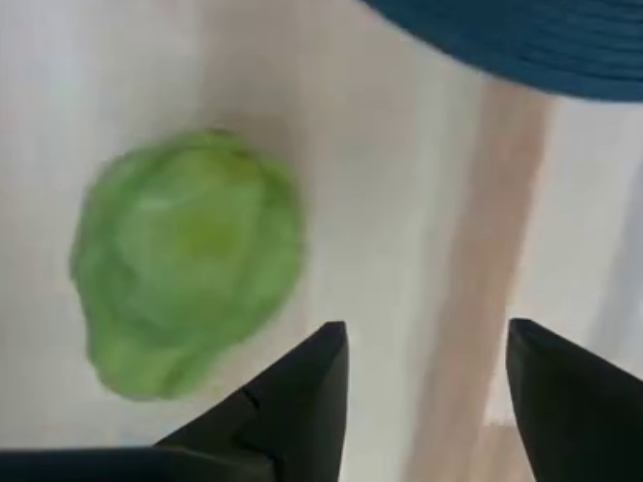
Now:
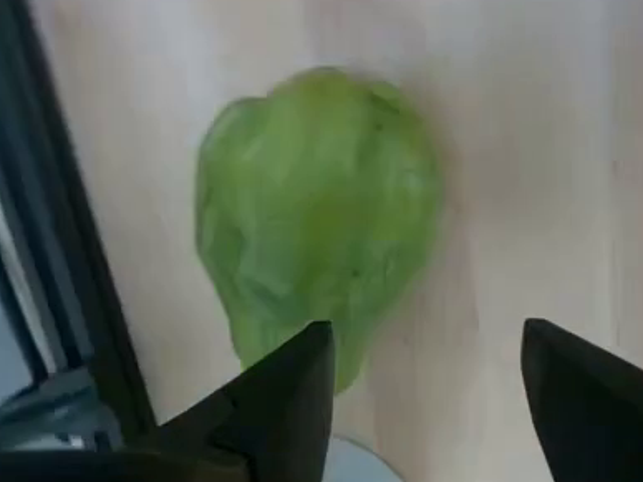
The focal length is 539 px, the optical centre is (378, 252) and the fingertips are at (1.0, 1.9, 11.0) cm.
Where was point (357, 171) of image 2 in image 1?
[251, 237]
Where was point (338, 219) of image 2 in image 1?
[227, 274]
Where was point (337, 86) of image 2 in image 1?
[240, 165]
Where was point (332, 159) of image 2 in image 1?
[231, 227]
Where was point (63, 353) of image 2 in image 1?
out of view
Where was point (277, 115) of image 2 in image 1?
[186, 181]
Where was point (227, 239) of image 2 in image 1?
[112, 270]
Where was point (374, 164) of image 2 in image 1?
[264, 234]
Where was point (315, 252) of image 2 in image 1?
[201, 299]
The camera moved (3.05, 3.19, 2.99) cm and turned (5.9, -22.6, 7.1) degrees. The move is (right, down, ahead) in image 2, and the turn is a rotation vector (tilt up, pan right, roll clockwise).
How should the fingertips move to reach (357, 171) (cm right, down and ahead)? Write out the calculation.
Match in image 1: (251, 237)
Lens distortion: small
Without the rotation = (251, 237) rotated by (-5.9, 22.6, -7.1) degrees = (469, 295)
Shift in y = 295 - 171 = 124 px
Pixels from centre = 295 - 252 = 43 px
Depth = (focal length · move down - pixels from centre · move ahead) / shift = (539 · 3.19 - 43 · 2.99) / 124 = (1719.41 - 128.57) / 124 = 1590.84 / 124 = 12.8 cm
Right of the camera = (x - centre x) · depth / focal length = (357 - 378) · 12.8 / 539 = -0.5 cm
Down from the camera = (y - centre y) · depth / focal length = (171 - 252) · 12.8 / 539 = -1.9 cm
From the fingertips = (right, down, depth) - fingertips = (-0.5, -1.9, 12.8) - (1.0, 1.9, 11.0) = (-1.5, -3.8, 1.8) cm
Between the fingers? no
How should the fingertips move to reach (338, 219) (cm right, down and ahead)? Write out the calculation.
Match in image 1: (227, 274)
Lens distortion: small
Without the rotation = (227, 274) rotated by (-5.9, 22.6, -7.1) degrees = (450, 334)
Shift in y = 334 - 219 = 115 px
Pixels from centre = 334 - 252 = 82 px
Depth = (focal length · move down - pixels from centre · move ahead) / shift = (539 · 3.19 - 82 · 2.99) / 115 = (1719.41 - 245.18) / 115 = 1474.23 / 115 = 12.8 cm
Right of the camera = (x - centre x) · depth / focal length = (338 - 378) · 12.8 / 539 = -0.9 cm
Down from the camera = (y - centre y) · depth / focal length = (219 - 252) · 12.8 / 539 = -0.8 cm
From the fingertips = (right, down, depth) - fingertips = (-0.9, -0.8, 12.8) - (1.0, 1.9, 11.0) = (-1.9, -2.7, 1.8) cm
Between the fingers? no
